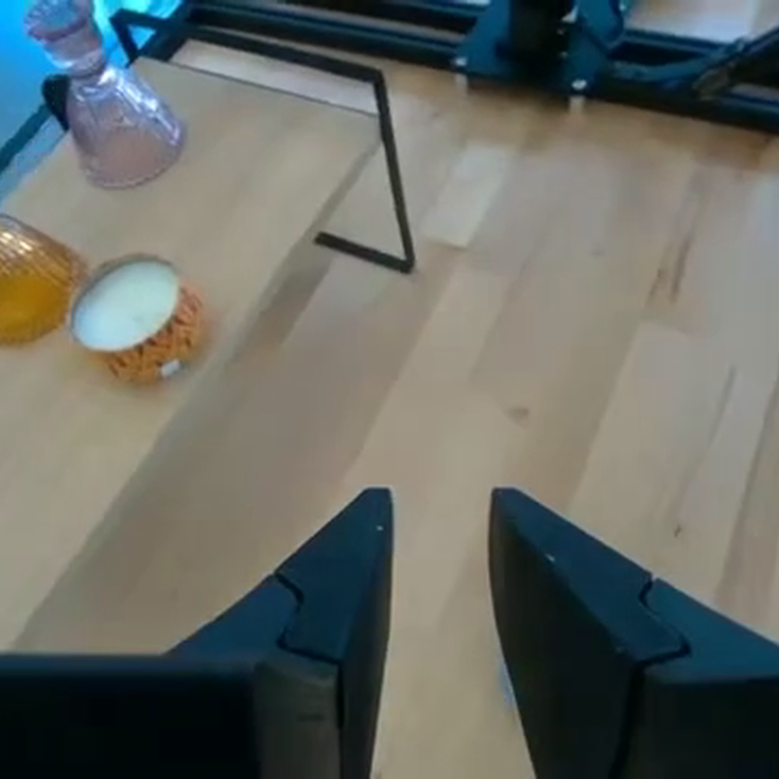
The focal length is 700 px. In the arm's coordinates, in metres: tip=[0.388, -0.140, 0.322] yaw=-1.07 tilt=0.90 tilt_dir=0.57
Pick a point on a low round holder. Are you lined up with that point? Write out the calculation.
Low round holder: pixel (137, 321)
Spot straight below the gripper: (445, 735)
Error right in the picture ~ -0.135 m
Error up in the picture ~ 0.161 m
Picture right, in the arm's axes = (cos(yaw), sin(yaw)) = (cos(-1.07), sin(-1.07)) = (0.480, -0.877)
Picture up, in the arm's axes = (-sin(yaw), cos(yaw)) = (0.877, 0.480)
Move = error right * picture right + error up * picture up = -0.135 * (0.480, -0.877) + 0.161 * (0.877, 0.480) = (0.076, 0.196) m
Target = tip + move = (0.388, -0.140) + (0.076, 0.196) = (0.464, 0.056) m
Distance to move = sqrt(0.076**2 + 0.196**2) = 0.210 m
Lined up (within 0.02 m)? 0.210 >= 0.02, so no
